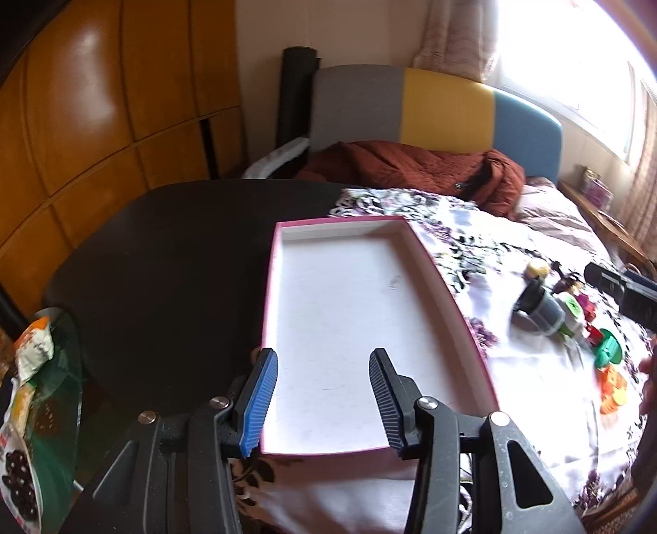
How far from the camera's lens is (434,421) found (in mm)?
64

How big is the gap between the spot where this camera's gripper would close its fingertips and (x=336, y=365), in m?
0.105

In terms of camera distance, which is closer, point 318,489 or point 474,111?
point 318,489

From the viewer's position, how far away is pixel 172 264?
354 mm

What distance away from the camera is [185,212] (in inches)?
18.89

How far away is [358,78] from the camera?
764 mm

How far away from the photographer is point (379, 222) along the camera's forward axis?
0.365 m

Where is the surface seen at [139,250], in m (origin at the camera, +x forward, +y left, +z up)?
(0.391, 0.353, 0.070)

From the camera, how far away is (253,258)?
350mm

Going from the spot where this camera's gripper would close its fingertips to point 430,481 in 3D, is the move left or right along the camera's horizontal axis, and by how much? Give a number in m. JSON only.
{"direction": "right", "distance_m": 0.026}

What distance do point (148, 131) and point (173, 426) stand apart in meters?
1.055

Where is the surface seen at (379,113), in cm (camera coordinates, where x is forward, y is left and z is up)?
(81.1, -22.5, 68.8)

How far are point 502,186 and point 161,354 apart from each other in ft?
2.936

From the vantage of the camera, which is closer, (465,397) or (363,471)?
(363,471)

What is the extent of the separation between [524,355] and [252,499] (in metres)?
0.314

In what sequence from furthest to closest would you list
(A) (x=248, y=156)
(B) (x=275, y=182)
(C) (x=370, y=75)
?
1. (A) (x=248, y=156)
2. (C) (x=370, y=75)
3. (B) (x=275, y=182)

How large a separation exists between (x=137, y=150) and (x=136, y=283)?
694 mm

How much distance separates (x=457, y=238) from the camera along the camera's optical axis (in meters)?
0.380

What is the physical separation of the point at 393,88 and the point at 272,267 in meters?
0.951

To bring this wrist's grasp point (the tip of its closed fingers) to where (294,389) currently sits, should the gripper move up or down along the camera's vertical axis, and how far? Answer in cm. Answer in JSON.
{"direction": "down", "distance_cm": 5.6}

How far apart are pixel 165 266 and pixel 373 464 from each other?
38.9 cm

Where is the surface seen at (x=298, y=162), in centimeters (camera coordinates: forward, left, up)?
(99.7, 10.5, 54.0)

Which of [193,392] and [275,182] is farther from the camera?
[275,182]

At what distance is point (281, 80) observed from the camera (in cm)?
90.9

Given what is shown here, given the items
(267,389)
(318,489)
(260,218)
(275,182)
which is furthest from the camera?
(275,182)

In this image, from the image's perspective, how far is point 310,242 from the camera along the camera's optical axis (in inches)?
14.45

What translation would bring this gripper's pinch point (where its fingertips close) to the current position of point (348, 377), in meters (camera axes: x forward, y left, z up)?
(0.087, -0.024, -0.047)
